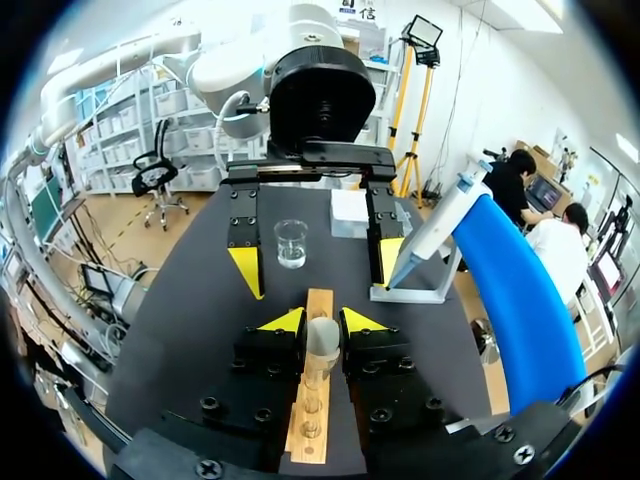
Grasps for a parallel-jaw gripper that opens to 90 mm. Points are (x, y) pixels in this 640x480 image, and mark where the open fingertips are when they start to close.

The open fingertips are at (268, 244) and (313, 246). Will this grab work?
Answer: Yes

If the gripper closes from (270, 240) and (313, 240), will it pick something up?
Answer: Yes

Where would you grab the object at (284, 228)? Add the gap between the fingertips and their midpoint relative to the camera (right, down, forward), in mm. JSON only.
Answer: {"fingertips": [[270, 242], [312, 241]], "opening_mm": 84, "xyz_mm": [-65, 16, 419]}

